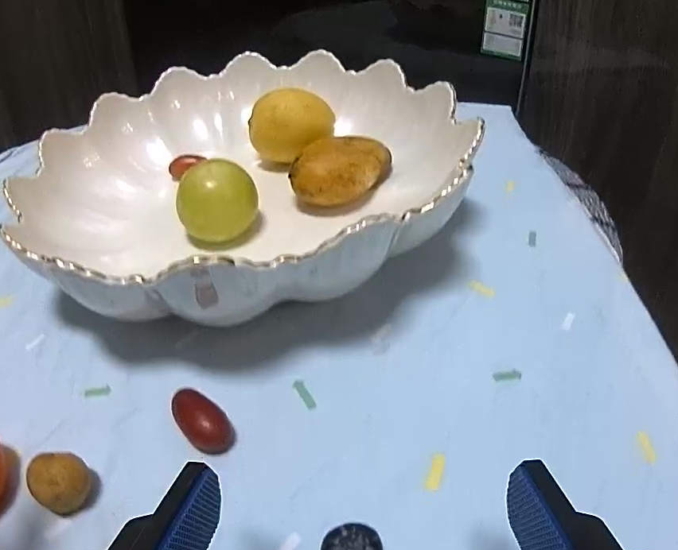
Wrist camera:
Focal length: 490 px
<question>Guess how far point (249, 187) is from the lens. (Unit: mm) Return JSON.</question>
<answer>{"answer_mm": 268}</answer>
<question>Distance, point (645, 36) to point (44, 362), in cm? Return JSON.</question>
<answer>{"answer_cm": 55.4}</answer>
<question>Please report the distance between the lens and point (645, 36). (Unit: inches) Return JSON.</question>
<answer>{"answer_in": 14.7}</answer>
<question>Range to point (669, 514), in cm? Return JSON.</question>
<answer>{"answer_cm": 14.5}</answer>
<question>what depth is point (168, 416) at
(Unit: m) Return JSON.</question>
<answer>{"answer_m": 0.200}</answer>
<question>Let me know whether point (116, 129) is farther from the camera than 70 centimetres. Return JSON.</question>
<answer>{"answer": false}</answer>
